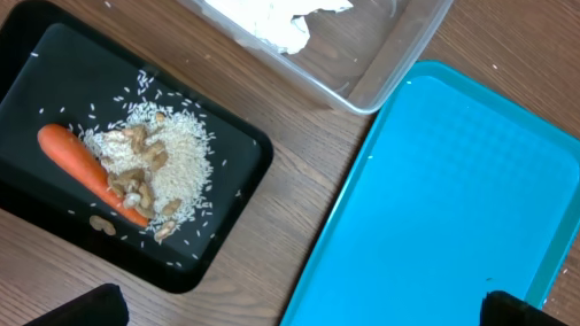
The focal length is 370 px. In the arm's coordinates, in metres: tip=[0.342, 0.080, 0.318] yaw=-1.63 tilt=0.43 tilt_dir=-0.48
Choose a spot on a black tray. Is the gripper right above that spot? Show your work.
Black tray: at (52, 68)
Going straight down, the gripper lands at: (250, 185)
Error right in the picture ≈ -0.197 m
Error up in the picture ≈ 0.118 m
Picture right, in the arm's axes = (cos(yaw), sin(yaw)) = (cos(-1.63), sin(-1.63)) = (-0.059, -0.998)
Picture up, in the arm's axes = (-sin(yaw), cos(yaw)) = (0.998, -0.059)
Move = error right × picture right + error up × picture up = -0.197 × (-0.059, -0.998) + 0.118 × (0.998, -0.059) = (0.129, 0.190) m
New position = tip + move = (0.342, 0.080) + (0.129, 0.190) = (0.471, 0.270) m
Length of the move = √(0.129² + 0.190²) = 0.230 m
Lined up (within 0.02 m)? 0.230 ≥ 0.02, so no
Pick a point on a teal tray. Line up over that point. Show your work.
Teal tray: at (472, 184)
Going straight down, the gripper lands at: (250, 185)
Error right in the picture ≈ 0.270 m
Error up in the picture ≈ 0.000 m
Picture right, in the arm's axes = (cos(yaw), sin(yaw)) = (cos(-1.63), sin(-1.63)) = (-0.059, -0.998)
Picture up, in the arm's axes = (-sin(yaw), cos(yaw)) = (0.998, -0.059)
Move = error right × picture right + error up × picture up = 0.270 × (-0.059, -0.998) + 0.000 × (0.998, -0.059) = (-0.016, -0.269) m
New position = tip + move = (0.342, 0.080) + (-0.016, -0.269) = (0.326, -0.189) m
Length of the move = √((-0.016)² + (-0.269)²) = 0.269 m
Lined up already (within 0.02 m)? 0.269 ≥ 0.02, so no
